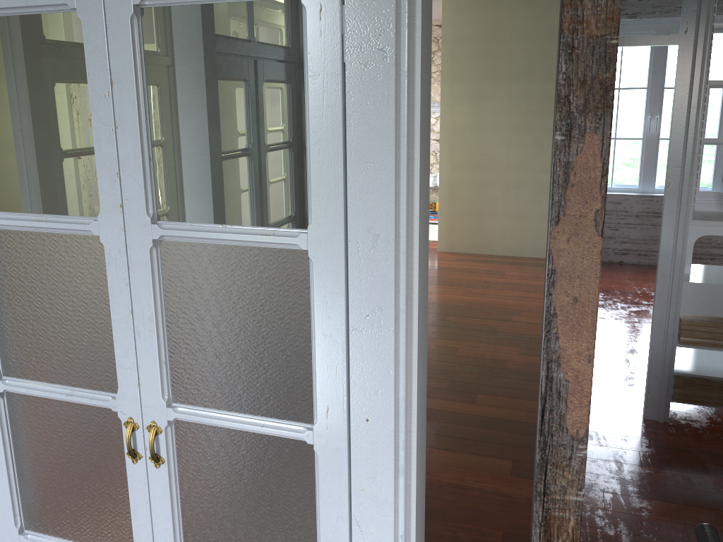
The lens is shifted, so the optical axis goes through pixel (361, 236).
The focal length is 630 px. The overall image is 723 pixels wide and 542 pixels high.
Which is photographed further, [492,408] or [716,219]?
[492,408]

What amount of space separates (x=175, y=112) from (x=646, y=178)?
6764mm

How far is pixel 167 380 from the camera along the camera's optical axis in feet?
4.73

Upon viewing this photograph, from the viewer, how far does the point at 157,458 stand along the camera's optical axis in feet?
4.84

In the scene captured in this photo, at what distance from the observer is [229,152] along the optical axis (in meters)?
1.27

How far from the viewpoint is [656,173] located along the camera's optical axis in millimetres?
6985

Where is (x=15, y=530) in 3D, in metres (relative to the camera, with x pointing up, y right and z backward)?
(-0.80, -0.94, -1.69)

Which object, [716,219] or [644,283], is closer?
[716,219]

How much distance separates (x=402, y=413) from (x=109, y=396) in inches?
28.7

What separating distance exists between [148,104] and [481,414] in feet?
10.0

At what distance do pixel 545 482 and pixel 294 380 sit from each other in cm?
60

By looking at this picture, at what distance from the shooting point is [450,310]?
5638 millimetres

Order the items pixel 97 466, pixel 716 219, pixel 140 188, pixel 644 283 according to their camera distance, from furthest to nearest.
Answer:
pixel 644 283 > pixel 716 219 > pixel 97 466 > pixel 140 188

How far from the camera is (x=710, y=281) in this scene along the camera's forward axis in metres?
3.49

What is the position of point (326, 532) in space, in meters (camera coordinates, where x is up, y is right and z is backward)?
(-0.65, -0.08, -1.38)

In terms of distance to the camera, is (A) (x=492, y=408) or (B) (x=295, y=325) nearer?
(B) (x=295, y=325)

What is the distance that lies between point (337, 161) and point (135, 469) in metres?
0.92

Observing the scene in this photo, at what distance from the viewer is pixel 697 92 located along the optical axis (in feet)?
10.7

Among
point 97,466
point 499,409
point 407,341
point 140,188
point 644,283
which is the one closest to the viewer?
point 407,341

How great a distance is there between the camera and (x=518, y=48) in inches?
277

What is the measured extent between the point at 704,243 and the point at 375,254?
267 inches

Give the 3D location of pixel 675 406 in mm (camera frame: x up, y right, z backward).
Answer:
(-1051, 1938, -3860)

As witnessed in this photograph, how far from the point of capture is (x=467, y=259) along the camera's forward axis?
24.3 feet
